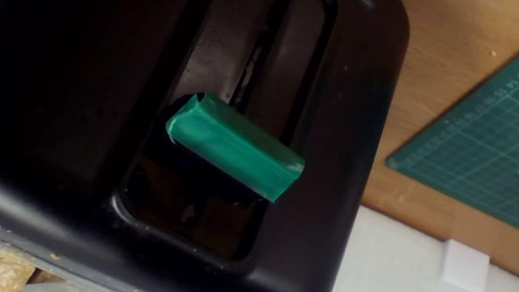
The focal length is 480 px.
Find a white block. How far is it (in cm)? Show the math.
Position in the image: (466, 261)
Edge pixels: (443, 260), (486, 274)
Apparent size = √((486 - 443)² + (274 - 260)²) = 45 px
Actual size ≈ 7.7 cm
Distance from the camera = focal length × actual size / apparent size = 480 × 7.7 / 45 = 82.1 cm
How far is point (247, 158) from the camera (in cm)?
22.7
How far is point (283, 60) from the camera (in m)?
0.287
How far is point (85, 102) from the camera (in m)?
0.210
